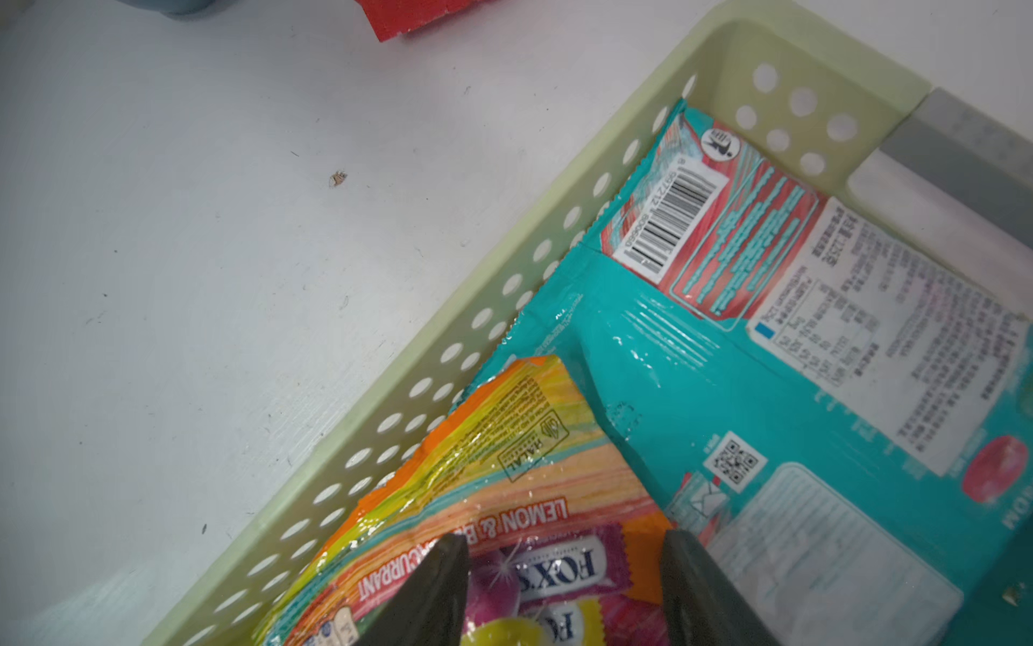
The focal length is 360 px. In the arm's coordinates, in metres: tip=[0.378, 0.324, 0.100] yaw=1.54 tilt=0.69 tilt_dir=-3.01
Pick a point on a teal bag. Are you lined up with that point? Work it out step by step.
Teal bag: pixel (782, 391)
Where the gripper would land if it went straight down: (560, 545)
Gap right in the image ≈ 0.066 m
Gap up in the image ≈ 0.039 m
Image right, in the arm's axes = (cos(yaw), sin(yaw)) = (cos(1.54), sin(1.54)) = (0.031, 1.000)
Image up, in the arm's axes = (-sin(yaw), cos(yaw)) = (-1.000, 0.031)
Move = gap right · image right + gap up · image up = 0.066 · (0.031, 1.000) + 0.039 · (-1.000, 0.031) = (-0.037, 0.067) m
Goal = tip + move = (0.378, 0.324) + (-0.037, 0.067) = (0.341, 0.391) m
Length of the move = √((-0.037)² + 0.067²) = 0.077 m
Lined up (within 0.02 m)? 0.077 ≥ 0.02, so no
